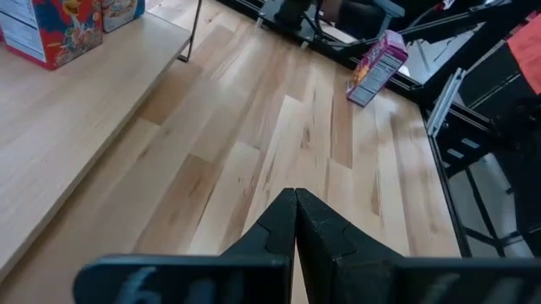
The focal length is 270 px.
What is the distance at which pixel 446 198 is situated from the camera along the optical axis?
465 millimetres

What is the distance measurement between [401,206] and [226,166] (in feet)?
0.879

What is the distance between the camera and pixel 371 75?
489mm

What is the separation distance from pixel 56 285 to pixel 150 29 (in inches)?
11.89

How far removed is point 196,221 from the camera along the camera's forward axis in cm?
27.2

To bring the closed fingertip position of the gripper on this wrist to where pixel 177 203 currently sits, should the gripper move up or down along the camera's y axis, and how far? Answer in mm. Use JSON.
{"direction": "down", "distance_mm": 30}

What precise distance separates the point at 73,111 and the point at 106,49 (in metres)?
0.099

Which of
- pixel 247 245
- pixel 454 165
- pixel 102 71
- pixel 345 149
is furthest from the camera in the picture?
pixel 454 165

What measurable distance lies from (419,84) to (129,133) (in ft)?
2.035

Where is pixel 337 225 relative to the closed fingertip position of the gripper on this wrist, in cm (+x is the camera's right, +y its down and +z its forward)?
(0.8, 0.0, -3.6)

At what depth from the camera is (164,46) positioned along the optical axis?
1.131 ft

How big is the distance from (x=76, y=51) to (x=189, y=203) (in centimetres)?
19.1

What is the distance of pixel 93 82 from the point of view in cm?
27.0

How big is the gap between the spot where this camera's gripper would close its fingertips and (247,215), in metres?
0.198

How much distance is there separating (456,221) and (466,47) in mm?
354

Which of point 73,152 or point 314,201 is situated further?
point 73,152

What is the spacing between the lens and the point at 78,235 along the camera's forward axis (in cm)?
22.6

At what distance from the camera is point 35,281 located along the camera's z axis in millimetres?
198

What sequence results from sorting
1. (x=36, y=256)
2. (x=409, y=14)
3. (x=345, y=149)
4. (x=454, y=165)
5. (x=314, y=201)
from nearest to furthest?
(x=314, y=201), (x=36, y=256), (x=345, y=149), (x=454, y=165), (x=409, y=14)

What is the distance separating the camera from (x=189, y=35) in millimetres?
381

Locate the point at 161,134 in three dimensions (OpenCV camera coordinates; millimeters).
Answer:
(-129, -23, 319)

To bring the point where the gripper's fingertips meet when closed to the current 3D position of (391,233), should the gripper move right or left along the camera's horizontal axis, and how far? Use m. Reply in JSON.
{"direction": "right", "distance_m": 0.151}

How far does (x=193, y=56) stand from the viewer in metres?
0.430

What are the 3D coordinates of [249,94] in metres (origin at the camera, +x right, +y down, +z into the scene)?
(-0.035, -0.094, 0.428)

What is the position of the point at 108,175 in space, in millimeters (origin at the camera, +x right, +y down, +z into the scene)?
(-160, 20, 266)

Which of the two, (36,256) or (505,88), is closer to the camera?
(36,256)

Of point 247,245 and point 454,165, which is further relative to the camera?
point 454,165
